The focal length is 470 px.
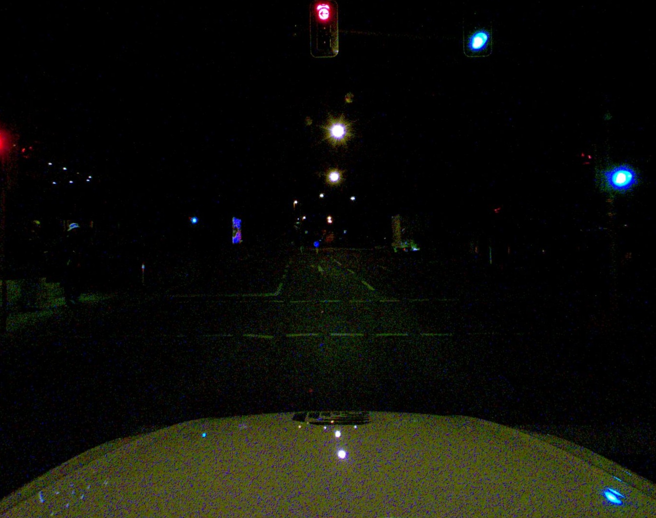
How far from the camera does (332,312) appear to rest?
31.3ft

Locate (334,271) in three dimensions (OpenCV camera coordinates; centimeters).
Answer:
(30, 54, 2086)

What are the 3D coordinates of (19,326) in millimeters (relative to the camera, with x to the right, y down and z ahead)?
(-5244, 1128, 8070)

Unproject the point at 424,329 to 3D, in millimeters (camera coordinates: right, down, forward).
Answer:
(1572, 1129, 7784)

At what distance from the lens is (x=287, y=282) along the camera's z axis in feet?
52.2

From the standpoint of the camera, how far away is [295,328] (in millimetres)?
7930

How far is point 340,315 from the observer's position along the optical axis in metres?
9.27

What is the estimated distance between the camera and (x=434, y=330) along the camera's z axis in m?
7.67

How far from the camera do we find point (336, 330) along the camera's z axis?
7.71 metres

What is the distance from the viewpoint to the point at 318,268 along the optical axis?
72.9 feet

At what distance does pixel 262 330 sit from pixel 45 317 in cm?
441

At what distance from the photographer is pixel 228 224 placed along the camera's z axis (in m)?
64.4

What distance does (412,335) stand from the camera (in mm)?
7316
